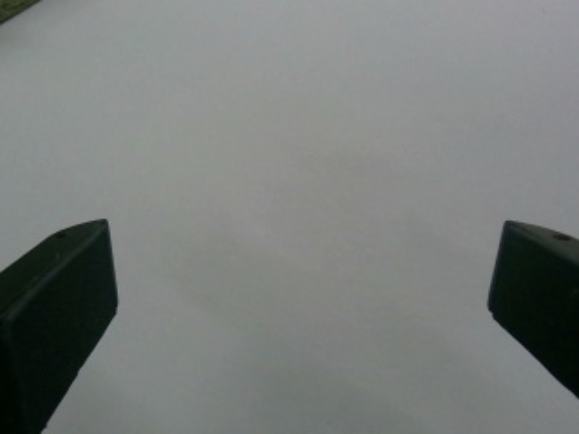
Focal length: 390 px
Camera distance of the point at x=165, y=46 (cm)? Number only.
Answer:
31.5
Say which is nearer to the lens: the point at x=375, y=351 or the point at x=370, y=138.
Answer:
point at x=375, y=351
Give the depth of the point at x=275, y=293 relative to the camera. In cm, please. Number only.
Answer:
19.6
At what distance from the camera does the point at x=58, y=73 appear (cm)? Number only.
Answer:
30.6
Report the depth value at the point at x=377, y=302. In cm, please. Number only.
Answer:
19.1
